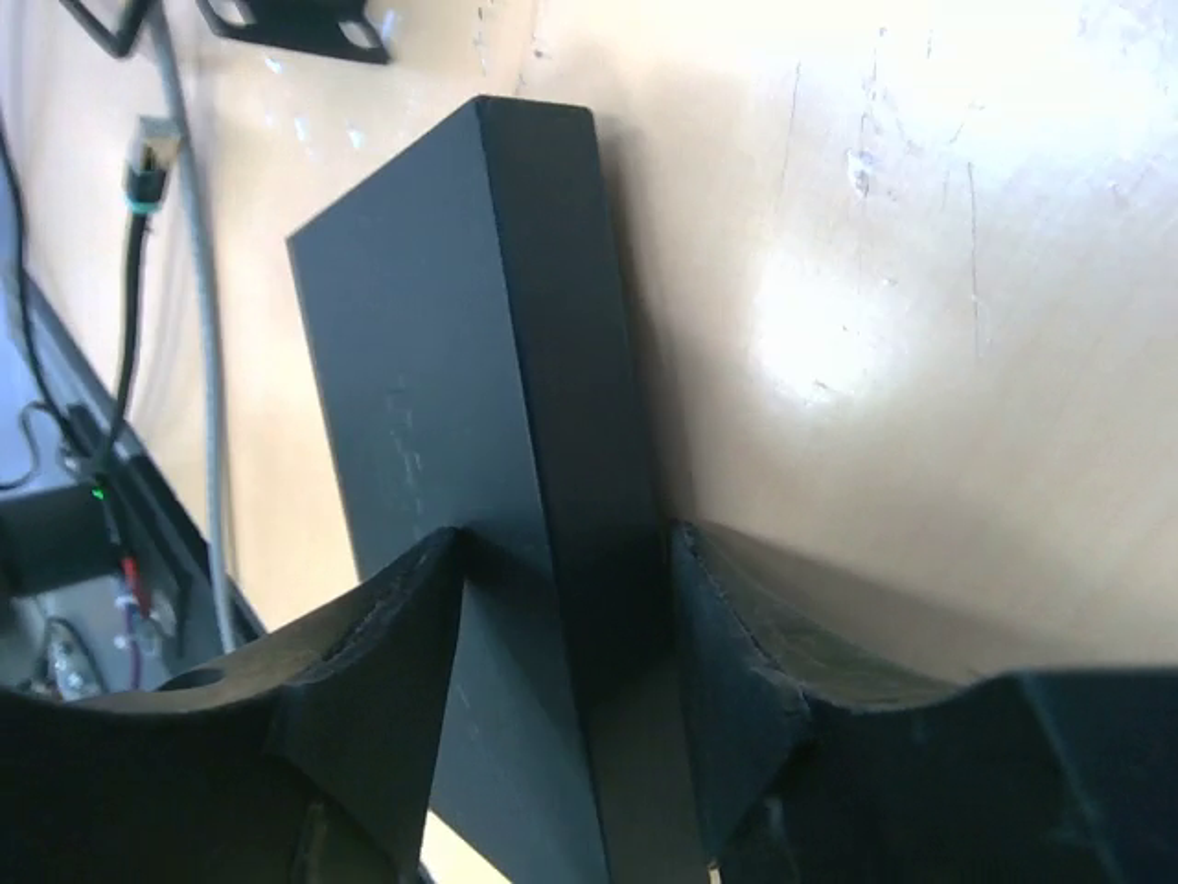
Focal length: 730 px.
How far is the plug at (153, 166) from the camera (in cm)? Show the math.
Real size: about 1.6 cm
Edges: (128, 160), (170, 170)
Apparent size = sqrt((170 - 128)^2 + (170 - 160)^2) = 43 px
Distance = focal length * real size / apparent size = 730 * 1.6 / 43 = 27.2 cm
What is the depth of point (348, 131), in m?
0.201
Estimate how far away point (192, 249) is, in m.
0.281
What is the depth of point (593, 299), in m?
0.130
